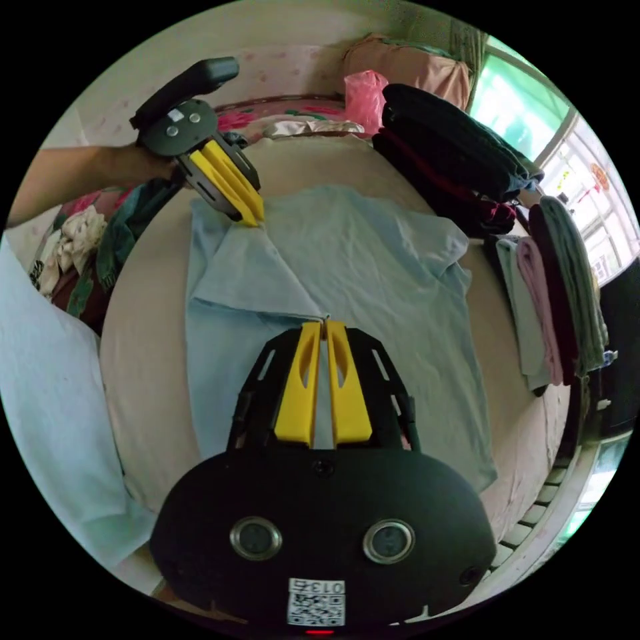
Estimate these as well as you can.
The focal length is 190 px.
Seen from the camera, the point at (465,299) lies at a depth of 21.5 cm.
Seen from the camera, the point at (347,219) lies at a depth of 23.8 cm.
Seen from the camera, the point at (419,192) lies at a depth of 29.7 cm.
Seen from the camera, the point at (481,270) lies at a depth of 26.1 cm.
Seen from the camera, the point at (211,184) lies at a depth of 13.1 cm.
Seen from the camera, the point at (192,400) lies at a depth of 15.3 cm.
